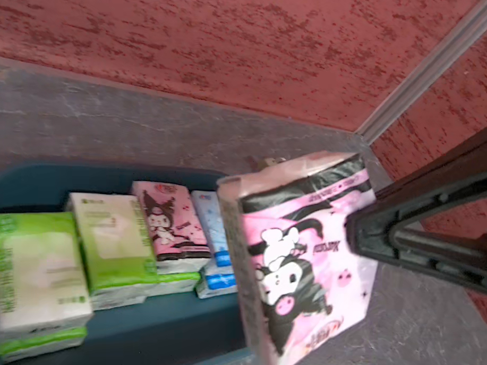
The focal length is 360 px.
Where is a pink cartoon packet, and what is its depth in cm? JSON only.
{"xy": [305, 281], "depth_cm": 13.1}
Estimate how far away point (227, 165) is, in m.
0.479
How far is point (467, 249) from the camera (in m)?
0.135
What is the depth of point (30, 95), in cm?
37.2
